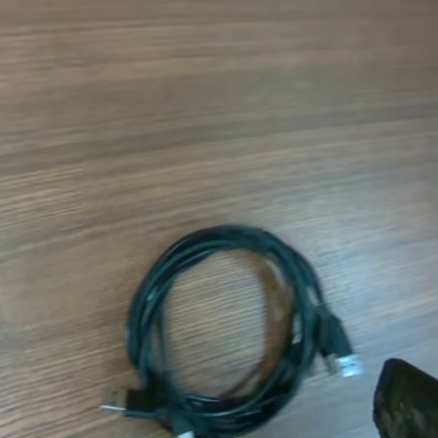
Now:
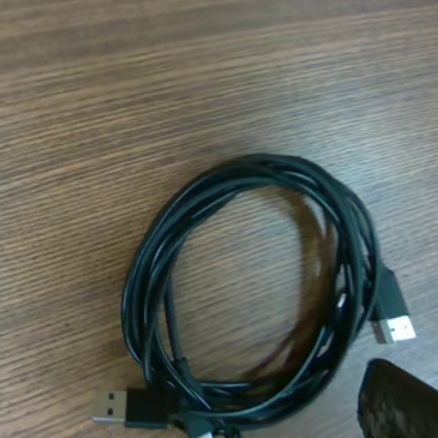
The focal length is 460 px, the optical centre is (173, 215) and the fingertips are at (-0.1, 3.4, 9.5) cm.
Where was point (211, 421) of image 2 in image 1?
[192, 422]
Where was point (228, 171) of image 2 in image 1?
[204, 235]
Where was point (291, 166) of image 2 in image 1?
[254, 235]
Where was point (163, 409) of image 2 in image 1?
[154, 404]
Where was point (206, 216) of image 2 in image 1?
[188, 267]
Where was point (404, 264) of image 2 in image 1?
[353, 316]
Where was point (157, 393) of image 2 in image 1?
[150, 395]
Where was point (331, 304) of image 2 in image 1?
[288, 342]
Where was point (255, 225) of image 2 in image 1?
[227, 278]
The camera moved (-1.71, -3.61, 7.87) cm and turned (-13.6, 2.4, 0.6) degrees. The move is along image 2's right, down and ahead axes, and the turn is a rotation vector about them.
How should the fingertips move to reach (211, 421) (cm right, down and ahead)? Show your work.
In image 1: (192, 422)
Lens distortion: small
Without the rotation = (192, 422) rotated by (13.6, -2.4, -0.6) degrees = (173, 301)
Parallax in y = 301 - 421 = -120 px
Pixels from centre = 301 - 215 = 86 px
Depth = (focal length * move down - pixels from centre * move ahead) / parallax = (460 * (-3.61) - 86 * 7.87) / (-120) = (-1660.6 - 676.82) / (-120) = -2337.42 / (-120) = 19.5 cm
Right of the camera = (x - centre x) * depth / focal length = (211 - 173) * 19.5 / 460 = 1.6 cm
Down from the camera = (y - centre y) * depth / focal length = (421 - 215) * 19.5 / 460 = 8.7 cm
From the fingertips = (right, down, depth) - fingertips = (1.6, 8.7, 19.5) - (-0.1, 3.4, 9.5) = (1.7, 5.3, 10.0) cm
Would closing now pinch that exact spot? no
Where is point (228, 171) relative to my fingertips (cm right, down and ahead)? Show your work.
In image 1: (204, 235)
Lens distortion: small
Without the rotation = (204, 235) rotated by (13.6, -2.4, -0.6) degrees = (185, 124)
Parallax in y = 124 - 171 = -47 px
Pixels from centre = 124 - 215 = -91 px
Depth = (focal length * move down - pixels from centre * move ahead) / parallax = (460 * (-3.61) - (-91) * 7.87) / (-47) = (-1660.6 - (-716.17)) / (-47) = -944.43 / (-47) = 20.1 cm
Right of the camera = (x - centre x) * depth / focal length = (228 - 173) * 20.1 / 460 = 2.4 cm
Down from the camera = (y - centre y) * depth / focal length = (171 - 215) * 20.1 / 460 = -1.9 cm
From the fingertips = (right, down, depth) - fingertips = (2.4, -1.9, 20.1) - (-0.1, 3.4, 9.5) = (2.5, -5.3, 10.6) cm
Would closing now pinch that exact spot? no
